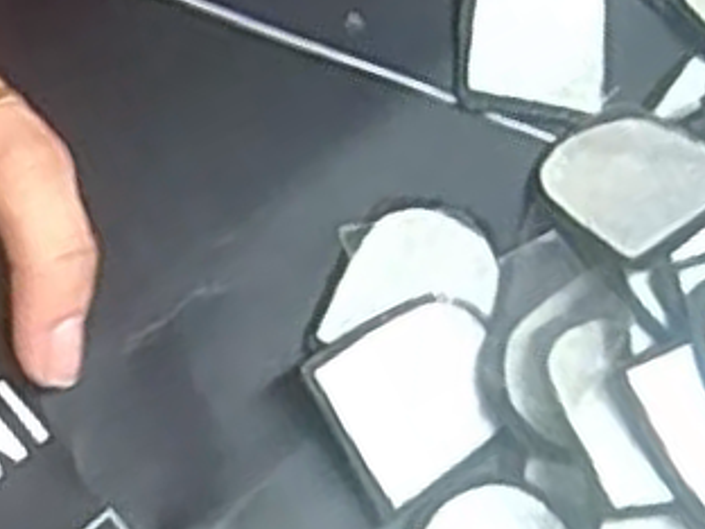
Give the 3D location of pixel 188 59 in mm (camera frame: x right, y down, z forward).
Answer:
(-29, -36, 256)

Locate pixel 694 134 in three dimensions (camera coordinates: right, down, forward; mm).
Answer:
(56, -22, 248)

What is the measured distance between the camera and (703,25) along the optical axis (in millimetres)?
267

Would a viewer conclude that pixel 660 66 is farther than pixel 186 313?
Yes

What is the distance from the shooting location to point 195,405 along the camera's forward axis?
23.2 centimetres

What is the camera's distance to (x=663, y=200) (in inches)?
9.41

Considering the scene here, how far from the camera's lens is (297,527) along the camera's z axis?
0.228m

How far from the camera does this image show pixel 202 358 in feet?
0.769

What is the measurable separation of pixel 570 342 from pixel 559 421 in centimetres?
1.3

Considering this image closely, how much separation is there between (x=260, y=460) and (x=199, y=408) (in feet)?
0.041

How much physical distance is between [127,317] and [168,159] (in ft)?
0.096

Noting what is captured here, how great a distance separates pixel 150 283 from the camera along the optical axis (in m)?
0.238

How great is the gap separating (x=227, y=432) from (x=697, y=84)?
104 mm

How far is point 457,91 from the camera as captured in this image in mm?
259

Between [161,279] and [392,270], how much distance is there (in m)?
0.038

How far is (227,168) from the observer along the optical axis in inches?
9.68

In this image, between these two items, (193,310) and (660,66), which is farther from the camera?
(660,66)

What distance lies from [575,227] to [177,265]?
0.065 m

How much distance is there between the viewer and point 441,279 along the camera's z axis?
24.4cm

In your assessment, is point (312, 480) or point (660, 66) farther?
point (660, 66)

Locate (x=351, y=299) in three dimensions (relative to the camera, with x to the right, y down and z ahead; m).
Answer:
(0.000, 0.006, 0.240)
